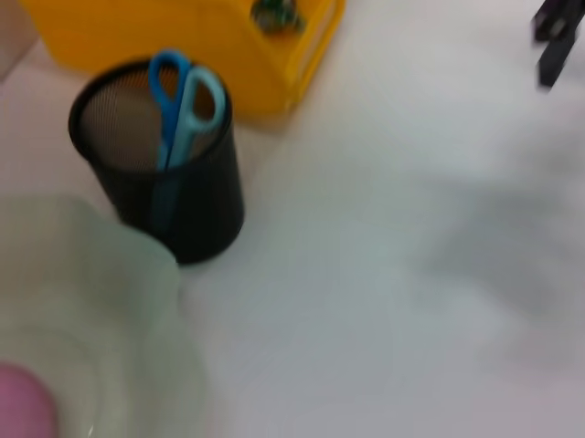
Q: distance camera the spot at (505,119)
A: 399 mm.
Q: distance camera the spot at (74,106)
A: 280 mm.
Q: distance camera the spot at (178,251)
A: 330 mm.
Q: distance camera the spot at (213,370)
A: 313 mm.
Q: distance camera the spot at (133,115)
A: 315 mm.
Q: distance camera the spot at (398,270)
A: 340 mm.
